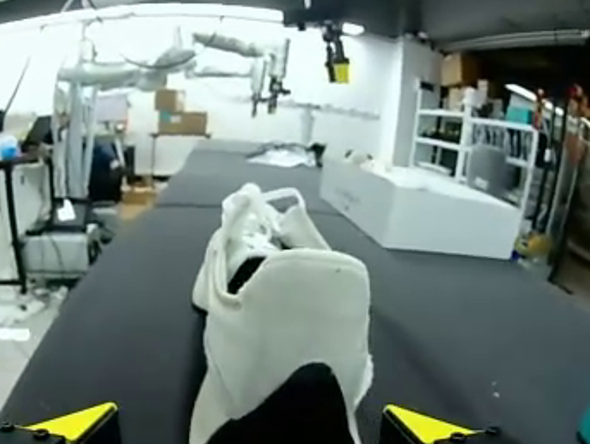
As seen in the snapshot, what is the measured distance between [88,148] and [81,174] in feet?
0.54

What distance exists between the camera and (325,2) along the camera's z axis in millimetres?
545

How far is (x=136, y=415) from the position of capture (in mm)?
174

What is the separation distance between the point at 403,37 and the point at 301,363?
214.66 inches

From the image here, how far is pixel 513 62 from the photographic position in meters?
4.05

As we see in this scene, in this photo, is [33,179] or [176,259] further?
[33,179]

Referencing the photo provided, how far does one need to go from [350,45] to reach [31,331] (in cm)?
480.9

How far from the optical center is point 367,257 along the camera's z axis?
497 millimetres

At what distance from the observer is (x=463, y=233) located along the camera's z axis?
574 mm

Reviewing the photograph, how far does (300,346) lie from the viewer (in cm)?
12.6

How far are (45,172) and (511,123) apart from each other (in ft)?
13.17

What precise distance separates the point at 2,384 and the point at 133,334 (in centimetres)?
129.3

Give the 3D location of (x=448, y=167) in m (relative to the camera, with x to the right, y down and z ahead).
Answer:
(2.139, -0.815, 4.775)

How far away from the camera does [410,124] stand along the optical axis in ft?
16.32

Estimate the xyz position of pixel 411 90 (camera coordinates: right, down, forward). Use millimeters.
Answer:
(1687, -1921, 4827)

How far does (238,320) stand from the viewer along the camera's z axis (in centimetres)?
14.0

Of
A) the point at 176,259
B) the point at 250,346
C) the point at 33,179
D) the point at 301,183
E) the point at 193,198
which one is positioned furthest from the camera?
the point at 33,179

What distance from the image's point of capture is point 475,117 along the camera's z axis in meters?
3.75

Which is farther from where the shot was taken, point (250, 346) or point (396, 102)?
point (396, 102)

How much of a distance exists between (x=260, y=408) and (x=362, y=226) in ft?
1.72

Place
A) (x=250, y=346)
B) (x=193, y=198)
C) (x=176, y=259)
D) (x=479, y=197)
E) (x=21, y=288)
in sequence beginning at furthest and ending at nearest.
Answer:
(x=21, y=288) → (x=193, y=198) → (x=479, y=197) → (x=176, y=259) → (x=250, y=346)

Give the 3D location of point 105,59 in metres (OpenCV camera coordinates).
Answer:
(-0.970, -0.926, 1.645)

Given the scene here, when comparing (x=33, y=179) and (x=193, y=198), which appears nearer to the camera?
(x=193, y=198)
